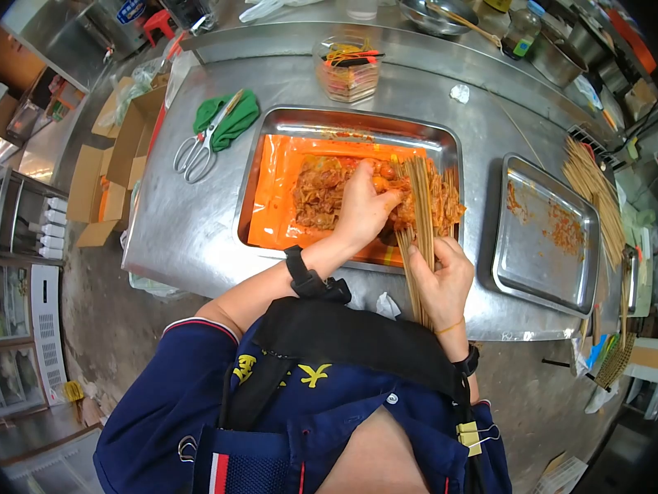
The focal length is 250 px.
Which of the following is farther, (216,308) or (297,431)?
(216,308)

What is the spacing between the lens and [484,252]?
43.5cm

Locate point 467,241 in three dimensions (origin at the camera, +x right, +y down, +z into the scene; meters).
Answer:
(0.266, -0.010, 0.436)

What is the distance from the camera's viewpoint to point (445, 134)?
0.434m

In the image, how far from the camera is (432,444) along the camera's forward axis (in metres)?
0.130

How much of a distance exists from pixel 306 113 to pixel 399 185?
0.868ft

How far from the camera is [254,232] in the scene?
1.401 ft

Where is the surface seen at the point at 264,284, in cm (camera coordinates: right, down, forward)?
(-7.8, 4.6, 30.0)

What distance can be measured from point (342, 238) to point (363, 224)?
0.098 ft

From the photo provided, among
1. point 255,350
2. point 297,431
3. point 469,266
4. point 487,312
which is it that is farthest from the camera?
point 487,312

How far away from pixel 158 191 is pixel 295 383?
20.28 inches

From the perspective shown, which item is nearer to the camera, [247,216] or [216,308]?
[216,308]

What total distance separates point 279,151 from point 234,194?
0.120 meters

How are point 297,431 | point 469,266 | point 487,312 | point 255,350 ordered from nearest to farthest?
point 297,431, point 255,350, point 469,266, point 487,312

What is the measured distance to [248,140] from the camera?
0.476m

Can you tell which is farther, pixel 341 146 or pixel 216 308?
pixel 341 146

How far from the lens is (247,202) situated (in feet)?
1.428

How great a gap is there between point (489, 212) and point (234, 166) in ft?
1.735

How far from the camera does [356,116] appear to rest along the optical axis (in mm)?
448

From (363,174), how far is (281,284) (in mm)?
165

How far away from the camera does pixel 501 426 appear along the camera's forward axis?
871 mm

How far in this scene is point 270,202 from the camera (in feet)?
1.469

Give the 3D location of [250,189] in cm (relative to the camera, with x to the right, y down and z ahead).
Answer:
(-14.1, -10.3, 43.7)
